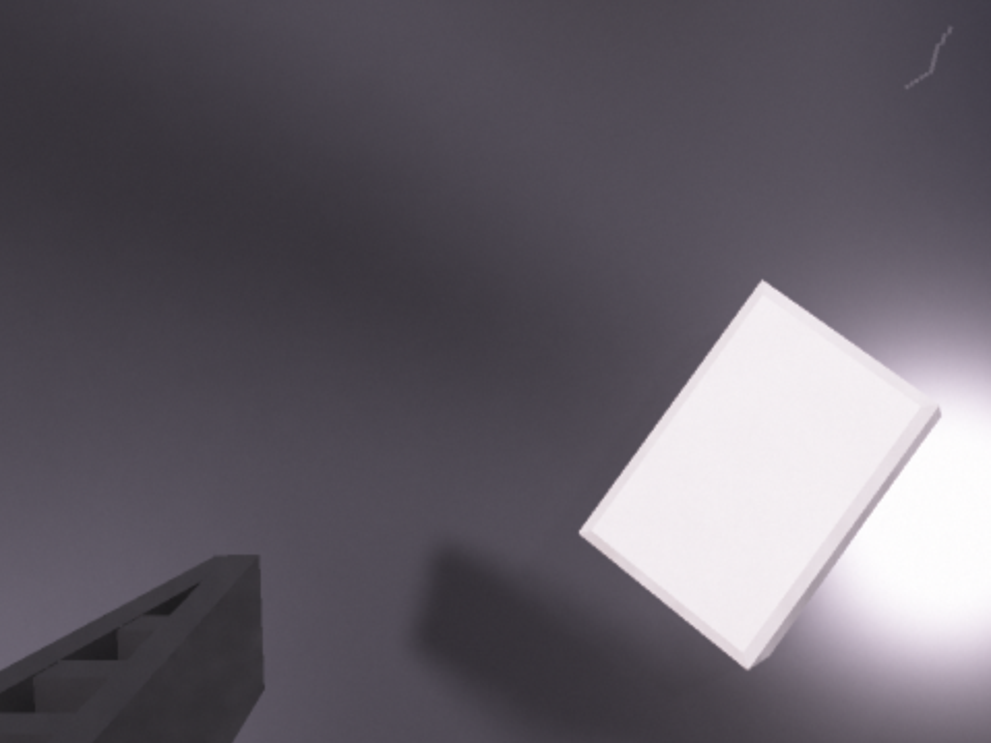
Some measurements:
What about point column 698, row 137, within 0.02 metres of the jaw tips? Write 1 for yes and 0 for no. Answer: 0
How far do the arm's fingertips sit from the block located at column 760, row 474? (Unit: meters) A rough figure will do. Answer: ~0.02 metres
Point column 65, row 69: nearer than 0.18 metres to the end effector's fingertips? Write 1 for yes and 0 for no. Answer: 1
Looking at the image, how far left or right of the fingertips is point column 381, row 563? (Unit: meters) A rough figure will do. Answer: left 0.03 metres
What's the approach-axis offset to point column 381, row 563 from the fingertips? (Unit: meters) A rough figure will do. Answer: ~0.02 metres
